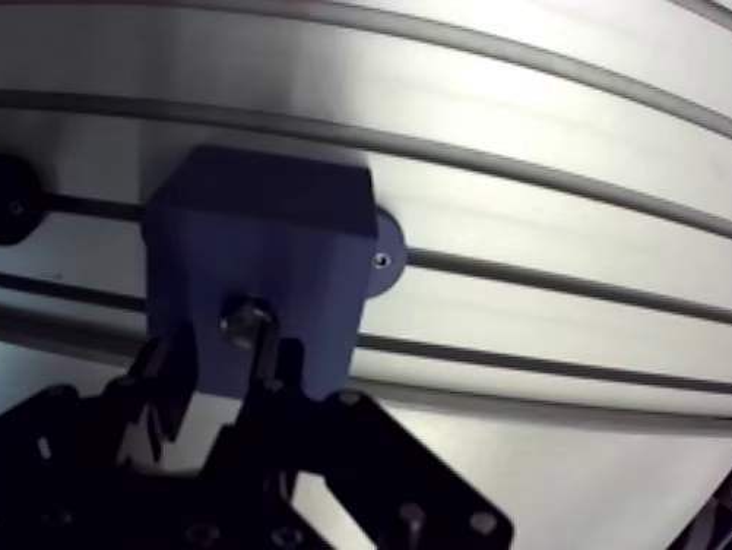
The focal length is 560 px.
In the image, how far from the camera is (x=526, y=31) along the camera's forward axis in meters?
0.208

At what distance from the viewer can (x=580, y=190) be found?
24.7 cm

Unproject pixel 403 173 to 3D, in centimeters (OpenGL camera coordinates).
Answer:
(1.6, 4.3, -23.7)

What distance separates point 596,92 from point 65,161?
240 mm

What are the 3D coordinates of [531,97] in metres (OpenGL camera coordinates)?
(0.070, 0.075, -0.221)

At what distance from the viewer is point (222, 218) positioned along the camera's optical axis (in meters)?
0.166

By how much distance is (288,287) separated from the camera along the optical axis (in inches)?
6.97

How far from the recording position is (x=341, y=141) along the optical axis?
234 millimetres

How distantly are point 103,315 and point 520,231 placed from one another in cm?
21.3

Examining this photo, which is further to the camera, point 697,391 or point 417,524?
point 697,391

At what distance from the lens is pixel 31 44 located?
199 mm

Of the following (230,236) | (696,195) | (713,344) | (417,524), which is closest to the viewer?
(417,524)

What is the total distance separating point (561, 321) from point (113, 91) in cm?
24.0

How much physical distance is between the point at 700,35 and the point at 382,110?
6.05 inches

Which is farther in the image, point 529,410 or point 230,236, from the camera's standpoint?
point 529,410

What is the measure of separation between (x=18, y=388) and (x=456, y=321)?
0.251m

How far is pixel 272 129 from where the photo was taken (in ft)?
0.756

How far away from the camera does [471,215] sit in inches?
9.71

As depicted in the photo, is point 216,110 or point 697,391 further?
point 697,391

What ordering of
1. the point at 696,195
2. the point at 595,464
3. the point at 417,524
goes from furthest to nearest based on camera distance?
the point at 595,464 > the point at 696,195 > the point at 417,524

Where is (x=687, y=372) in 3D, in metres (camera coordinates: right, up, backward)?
(0.196, -0.057, -0.297)

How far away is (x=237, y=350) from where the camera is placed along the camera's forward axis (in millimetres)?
186

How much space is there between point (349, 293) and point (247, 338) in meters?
0.036
